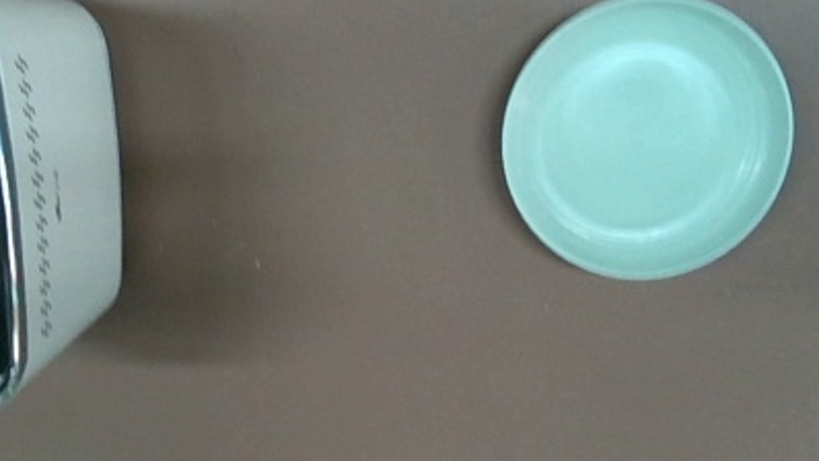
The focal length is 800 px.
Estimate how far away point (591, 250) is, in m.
0.585
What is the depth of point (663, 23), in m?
0.551
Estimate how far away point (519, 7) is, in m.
0.563
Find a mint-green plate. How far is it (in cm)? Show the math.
Location: (651, 114)
Endpoints: (503, 136), (791, 136)
Size in pixels = 791 - 503 = 288 px
Physical size ~ 20.0 cm
Depth = focal length * physical size / size in pixels = 800 * 20.0 / 288 = 55.6 cm
